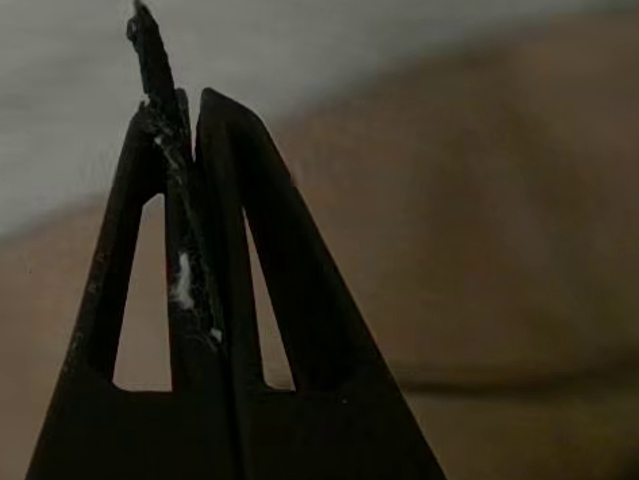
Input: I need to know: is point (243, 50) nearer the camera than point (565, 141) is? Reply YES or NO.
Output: YES
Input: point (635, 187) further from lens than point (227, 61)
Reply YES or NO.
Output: YES
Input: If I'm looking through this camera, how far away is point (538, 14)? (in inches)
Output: 16.7 inches
